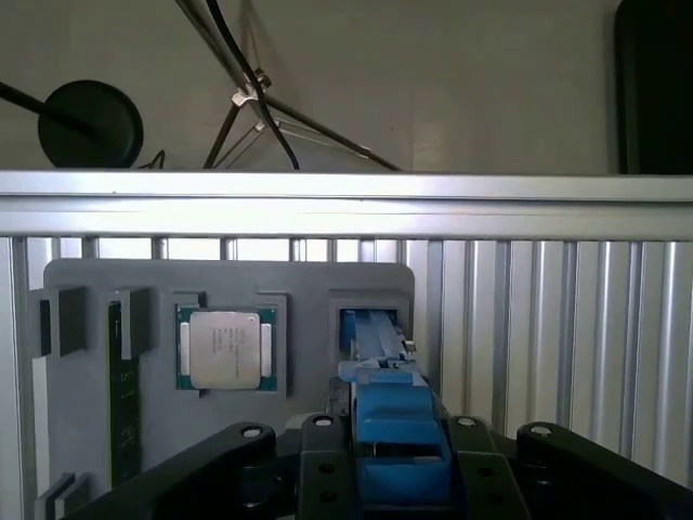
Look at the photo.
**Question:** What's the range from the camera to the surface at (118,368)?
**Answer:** 23 centimeters.

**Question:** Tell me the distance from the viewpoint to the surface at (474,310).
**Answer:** 26 centimeters.

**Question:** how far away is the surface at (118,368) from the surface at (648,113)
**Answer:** 124 centimeters.

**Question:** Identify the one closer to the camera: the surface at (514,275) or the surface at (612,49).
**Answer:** The surface at (514,275).

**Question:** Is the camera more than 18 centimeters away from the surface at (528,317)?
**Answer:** Yes.

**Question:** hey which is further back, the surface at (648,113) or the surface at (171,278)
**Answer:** The surface at (648,113).

